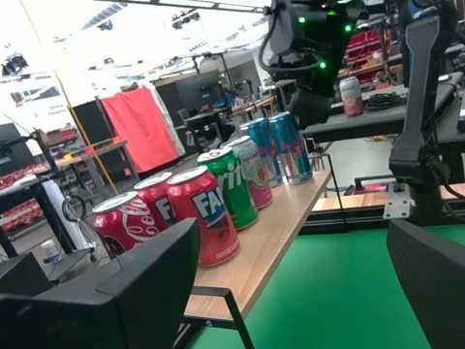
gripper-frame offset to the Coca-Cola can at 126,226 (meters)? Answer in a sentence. The TCP reaches the Coca-Cola can at 126,226 after a tool-frame translation of 0.170 m left, 0.119 m down and 0.219 m forward.
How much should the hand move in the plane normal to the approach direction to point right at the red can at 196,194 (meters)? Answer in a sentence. To center the red can at 196,194 on the tool axis, the gripper moves 0.096 m left and 0.093 m down.
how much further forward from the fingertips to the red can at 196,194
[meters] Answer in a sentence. To be level with the red can at 196,194, the gripper must still advance 0.252 m.
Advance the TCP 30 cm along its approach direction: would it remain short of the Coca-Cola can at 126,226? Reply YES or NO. NO
